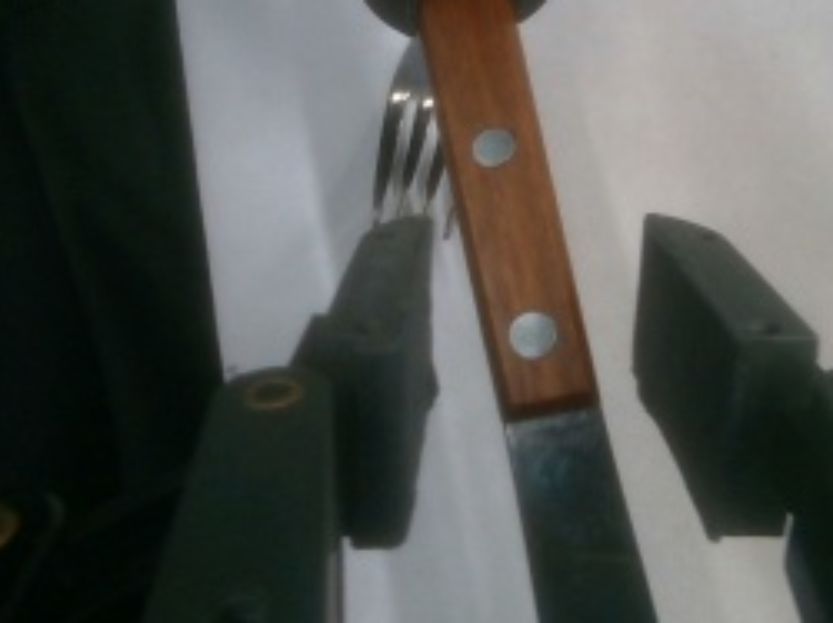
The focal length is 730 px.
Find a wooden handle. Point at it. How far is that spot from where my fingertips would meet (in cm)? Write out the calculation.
Where the fingertips would meet: pixel (529, 265), depth ≈ 11.2 cm
Wooden handle: pixel (491, 131), depth ≈ 10.1 cm
Forward = object depth - fingertip depth = 10.1 - 11.2 = -1.1 cm
Right of the fingertips ≈ -0.6 cm
Down from the fingertips ≈ -1.9 cm
Distance = √(forward² + right² + down²) = √((-1.1)² + (-0.6)² + (-1.9)²) = 2.3 cm
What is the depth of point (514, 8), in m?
0.115
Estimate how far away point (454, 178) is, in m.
0.100
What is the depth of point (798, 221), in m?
0.169
